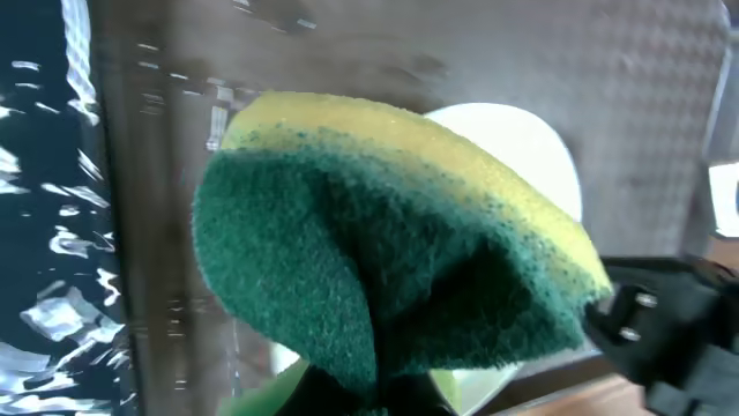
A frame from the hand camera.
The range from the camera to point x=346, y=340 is 6.3 centimetres.
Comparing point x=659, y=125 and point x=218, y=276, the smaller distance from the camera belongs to point x=218, y=276.
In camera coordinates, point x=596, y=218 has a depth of 26.2 centimetres.
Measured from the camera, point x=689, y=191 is 29.8 centimetres away.
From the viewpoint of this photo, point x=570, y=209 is 24.7 centimetres away.
